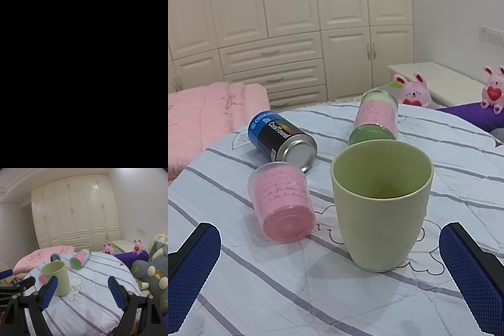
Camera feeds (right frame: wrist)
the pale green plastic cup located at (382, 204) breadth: 7 cm
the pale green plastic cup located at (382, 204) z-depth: 17 cm
